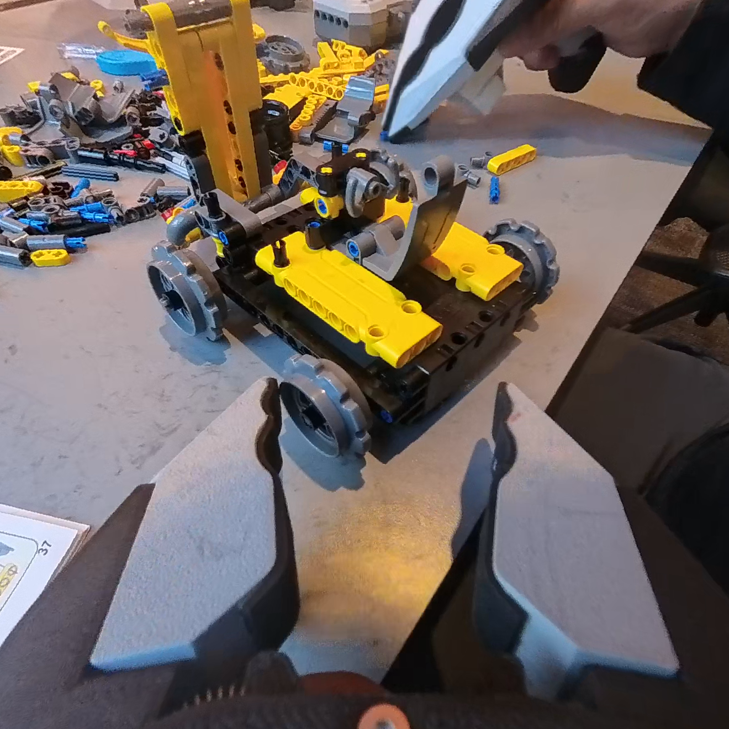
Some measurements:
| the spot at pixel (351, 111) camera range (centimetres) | 31.7 |
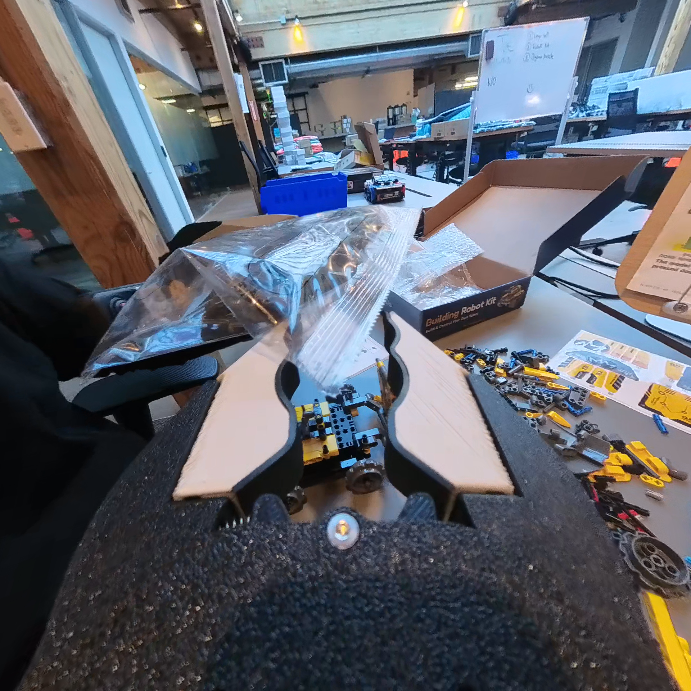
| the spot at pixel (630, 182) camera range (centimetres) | 47.1 |
